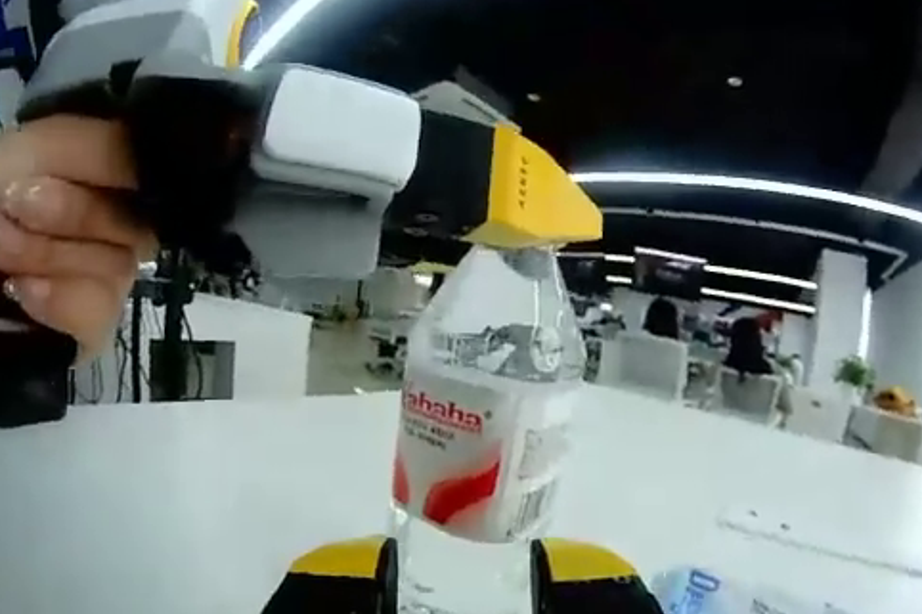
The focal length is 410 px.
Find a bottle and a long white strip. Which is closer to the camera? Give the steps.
Bottle: pixel (492, 373), depth ≈ 12.0 cm
Long white strip: pixel (676, 176), depth ≈ 326.8 cm
Compare the depths: 12.0 < 326.8
Closer: bottle
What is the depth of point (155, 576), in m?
0.133
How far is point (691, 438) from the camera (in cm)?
54.2
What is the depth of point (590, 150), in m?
3.512
